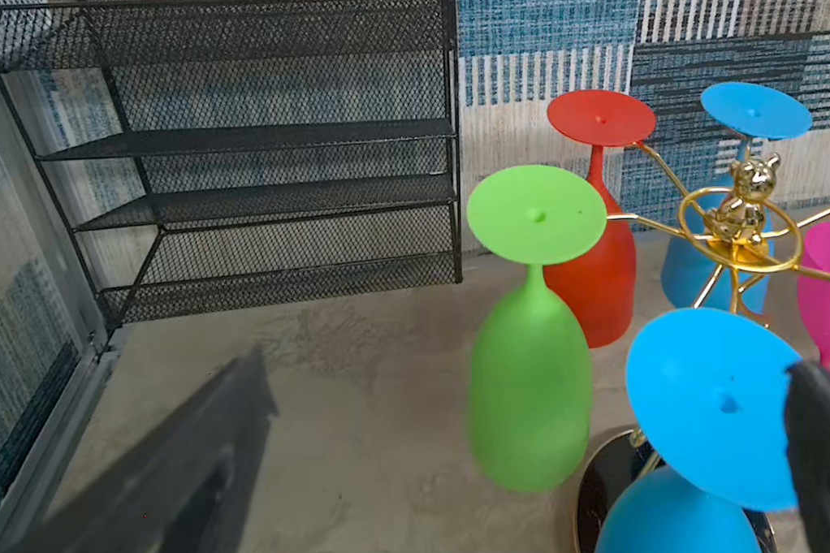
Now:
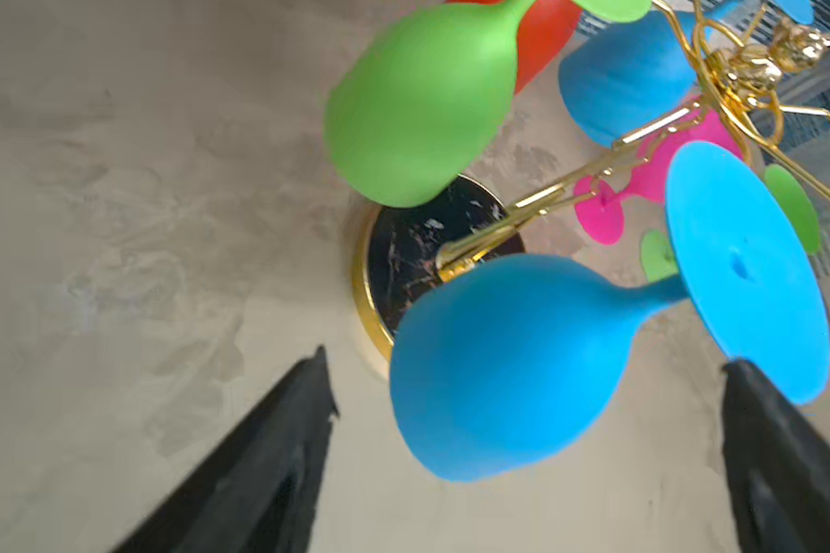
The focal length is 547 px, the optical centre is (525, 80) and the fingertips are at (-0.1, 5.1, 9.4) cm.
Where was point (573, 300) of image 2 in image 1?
[668, 510]
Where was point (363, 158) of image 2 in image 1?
[497, 456]
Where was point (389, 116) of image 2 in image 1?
[499, 410]
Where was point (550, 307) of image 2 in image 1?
[657, 529]
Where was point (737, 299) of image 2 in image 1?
[721, 439]
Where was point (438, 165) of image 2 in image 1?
[556, 430]
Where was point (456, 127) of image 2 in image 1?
[548, 391]
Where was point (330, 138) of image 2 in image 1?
[476, 453]
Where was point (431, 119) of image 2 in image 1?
[528, 395]
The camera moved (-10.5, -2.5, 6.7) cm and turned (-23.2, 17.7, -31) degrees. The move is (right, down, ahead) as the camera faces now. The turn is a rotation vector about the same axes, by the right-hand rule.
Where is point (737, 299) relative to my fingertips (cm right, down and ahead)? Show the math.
In image 1: (721, 439)
Lens distortion: small
Corrected for the turn = (721, 439) rotated by (23.2, -17.7, 31) degrees = (413, 180)
Disparity in x = 413 - 737 = -324 px
Pixels from centre = 413 - 525 = -112 px
Depth = (focal length × move right - pixels from centre × move ahead) / disparity = (547 × (-10.5) - (-112) × 6.7) / (-324) = (-5743.5 - (-750.4)) / (-324) = -4993.1 / (-324) = 15.4 cm
Right of the camera ≈ 6.0 cm
Down from the camera ≈ 5.8 cm
From the fingertips = (right, down, depth) - fingertips = (6.0, 5.8, 15.4) - (-0.1, 5.1, 9.4) = (6.1, 0.7, 6.0) cm
Would closing now pinch that exact spot? no
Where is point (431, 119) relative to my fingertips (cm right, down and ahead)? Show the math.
In image 1: (528, 395)
Lens distortion: small
Corrected for the turn = (528, 395) rotated by (23.2, -17.7, 31) degrees = (268, 82)
Disparity in x = 268 - 431 = -163 px
Pixels from centre = 268 - 525 = -257 px
Depth = (focal length × move right - pixels from centre × move ahead) / disparity = (547 × (-10.5) - (-257) × 6.7) / (-163) = (-5743.5 - (-1721.9)) / (-163) = -4021.6 / (-163) = 24.7 cm
Right of the camera = (x - centre x) × depth / focal length = (431 - 525) × 24.7 / 547 = -4.2 cm
Down from the camera = (y - centre y) × depth / focal length = (119 - 80) × 24.7 / 547 = 1.8 cm
From the fingertips = (right, down, depth) - fingertips = (-4.2, 1.8, 24.7) - (-0.1, 5.1, 9.4) = (-4.1, -3.3, 15.3) cm
Would closing now pinch that exact spot? no
